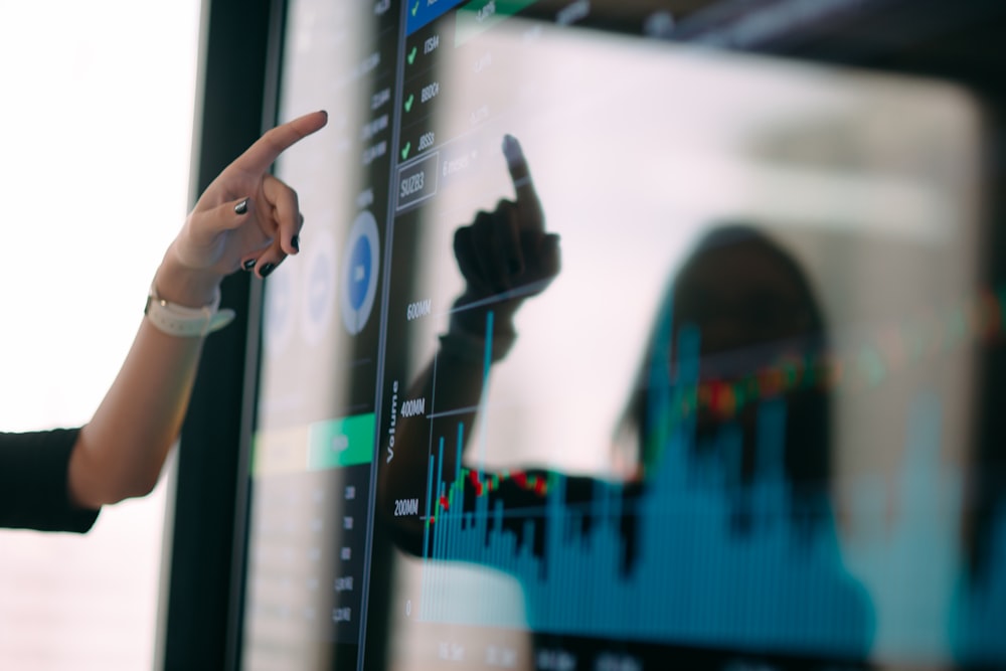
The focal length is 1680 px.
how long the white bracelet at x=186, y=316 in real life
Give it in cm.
It's 7 centimetres long.
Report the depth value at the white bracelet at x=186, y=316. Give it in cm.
Its depth is about 140 centimetres.
